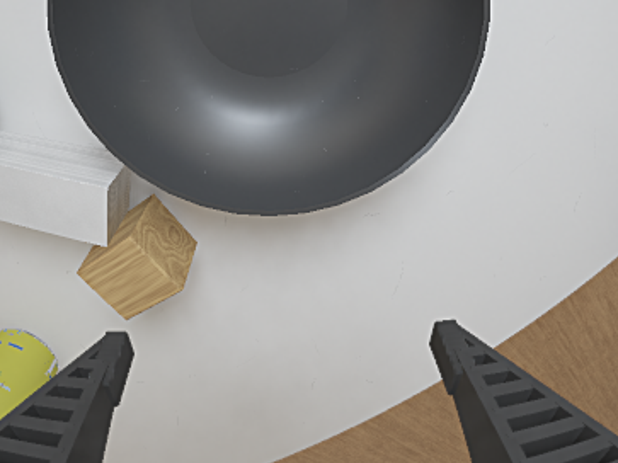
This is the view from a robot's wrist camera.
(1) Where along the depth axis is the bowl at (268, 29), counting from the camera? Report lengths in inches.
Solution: Approximately 8.1 inches.
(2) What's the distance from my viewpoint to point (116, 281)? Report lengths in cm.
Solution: About 23.1 centimetres from the camera.
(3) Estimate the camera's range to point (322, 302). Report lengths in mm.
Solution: Looks like 310 millimetres.
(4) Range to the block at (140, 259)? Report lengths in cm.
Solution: Somewhere near 22.3 centimetres.
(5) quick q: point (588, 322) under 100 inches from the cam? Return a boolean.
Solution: true
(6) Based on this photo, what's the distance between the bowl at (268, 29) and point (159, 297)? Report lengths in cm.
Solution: 15.7 centimetres or so.
